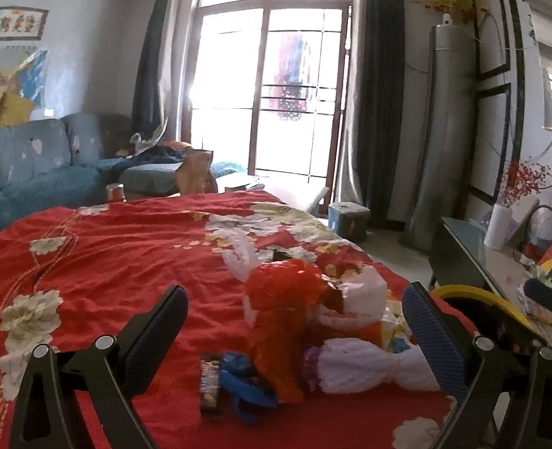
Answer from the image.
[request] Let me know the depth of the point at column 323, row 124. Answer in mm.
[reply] 2320
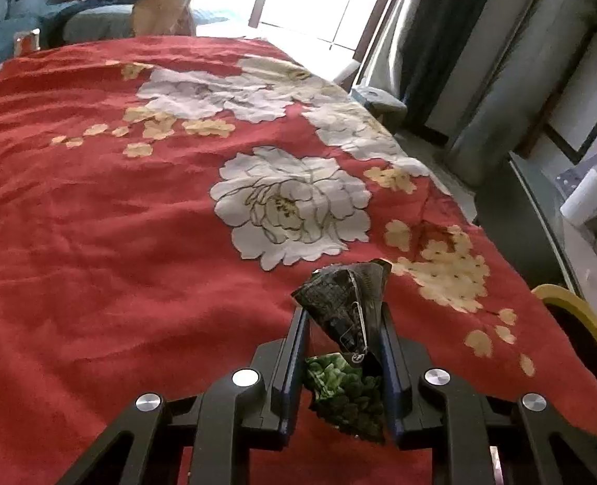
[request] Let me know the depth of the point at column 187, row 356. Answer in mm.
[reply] 127
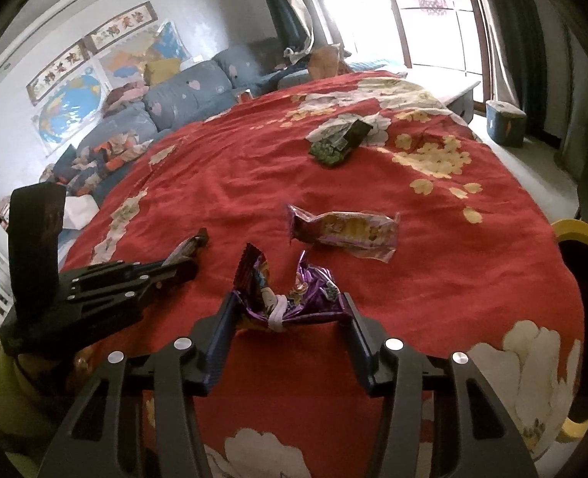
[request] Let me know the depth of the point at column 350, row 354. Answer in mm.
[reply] 88
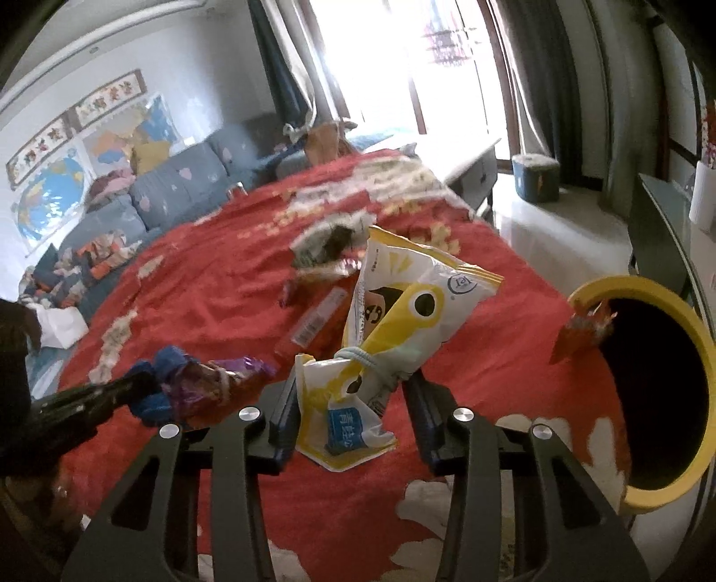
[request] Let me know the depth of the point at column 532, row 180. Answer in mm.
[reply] 1250
